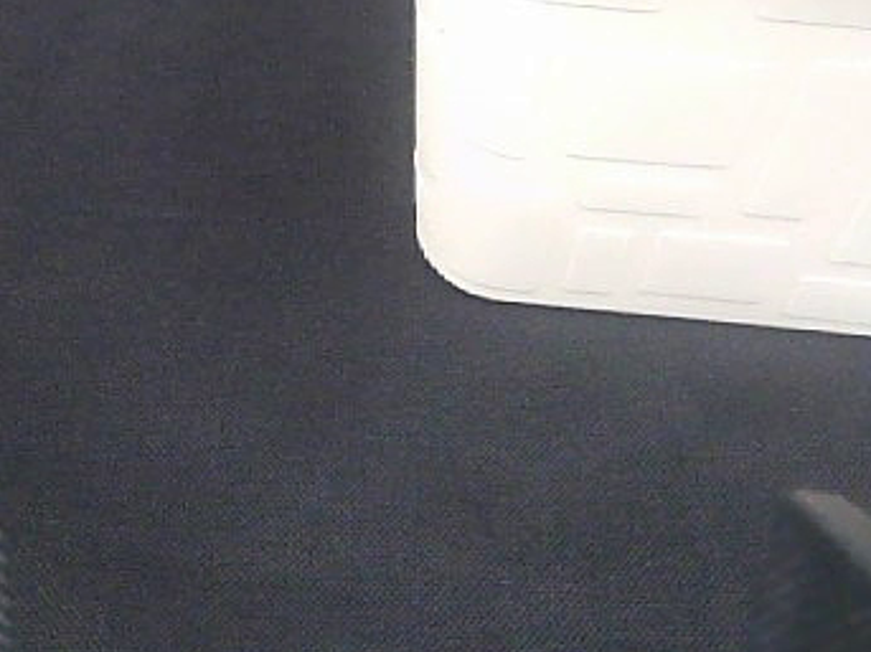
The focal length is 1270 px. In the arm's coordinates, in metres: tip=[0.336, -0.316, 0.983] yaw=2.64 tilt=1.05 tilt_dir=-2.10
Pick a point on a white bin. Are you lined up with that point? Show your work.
White bin: pixel (808, 6)
Going straight down, the gripper lands: below the image
Offset right in the image ~ 0.116 m
Offset up in the image ~ 0.200 m
Image right, in the arm's axes = (cos(yaw), sin(yaw)) = (cos(2.64), sin(2.64)) = (-0.877, 0.481)
Image up, in the arm's axes = (-sin(yaw), cos(yaw)) = (-0.481, -0.877)
Move = offset right * image right + offset up * image up = 0.116 * (-0.877, 0.481) + 0.200 * (-0.481, -0.877) = (-0.198, -0.120) m
Target = tip + move = (0.336, -0.316) + (-0.198, -0.120) = (0.138, -0.436) m
Distance to move = sqrt((-0.198)**2 + (-0.120)**2) = 0.232 m
Lined up (within 0.02 m)? 0.232 >= 0.02, so no
